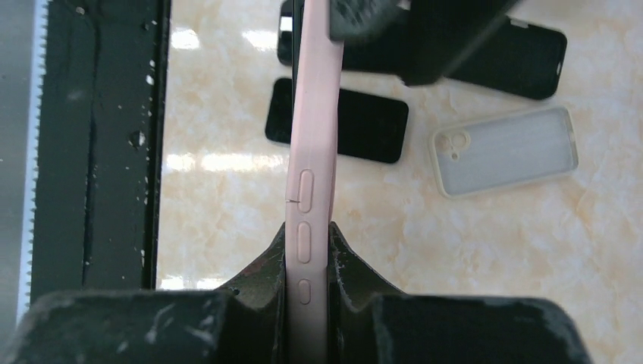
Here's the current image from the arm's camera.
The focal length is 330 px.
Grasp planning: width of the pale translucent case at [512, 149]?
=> Roughly 2.9 inches
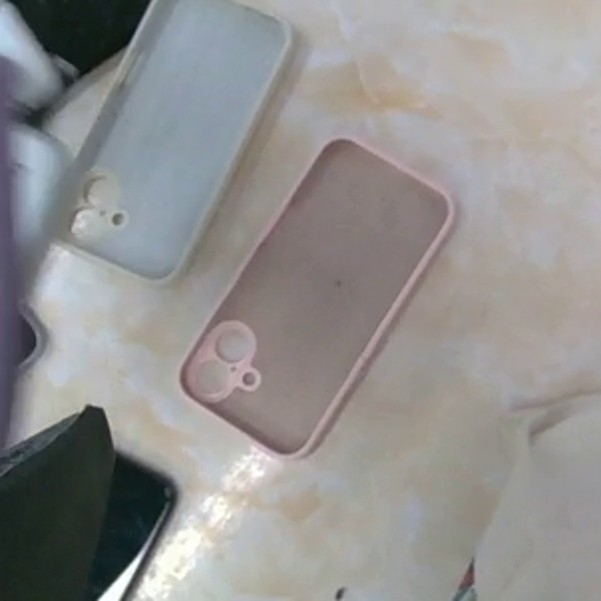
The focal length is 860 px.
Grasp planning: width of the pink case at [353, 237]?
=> Roughly 3.1 inches
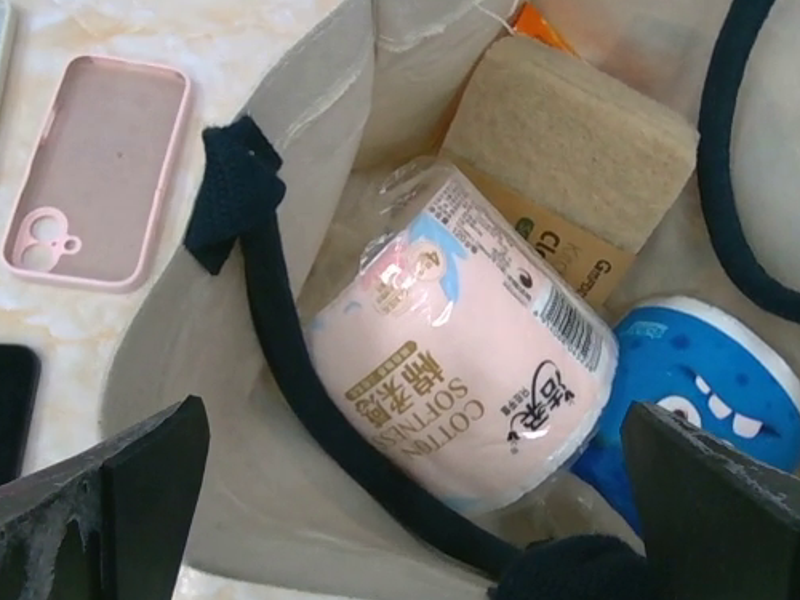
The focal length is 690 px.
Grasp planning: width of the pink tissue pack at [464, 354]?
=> Roughly 4.3 inches
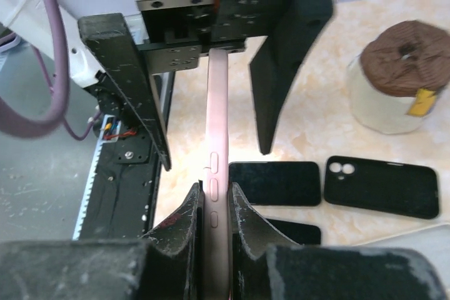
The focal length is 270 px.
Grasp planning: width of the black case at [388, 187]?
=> Roughly 3.0 inches
